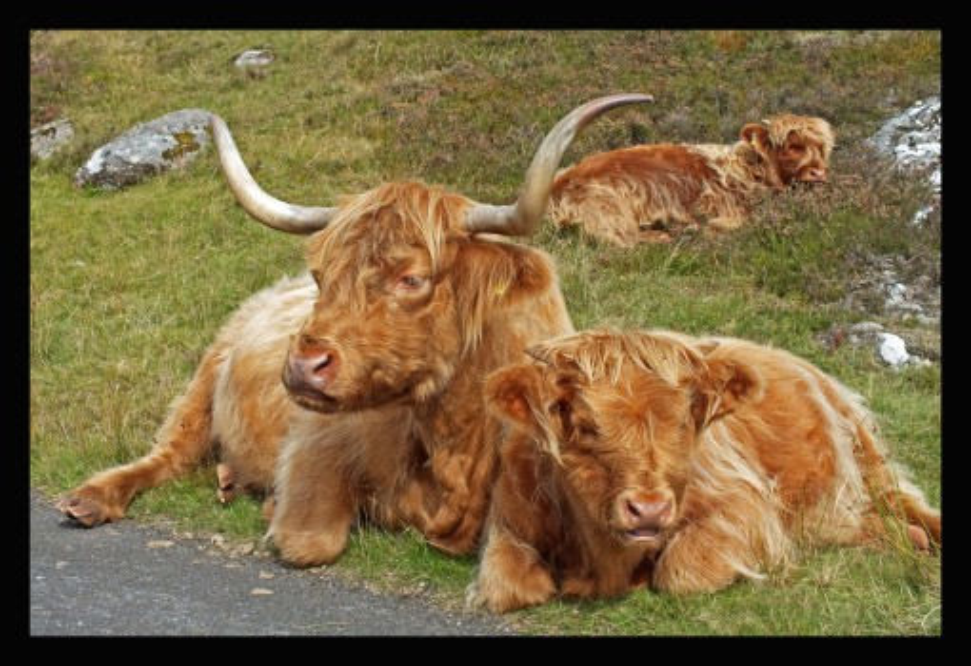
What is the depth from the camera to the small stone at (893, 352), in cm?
877.3
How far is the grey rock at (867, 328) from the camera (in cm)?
910.2
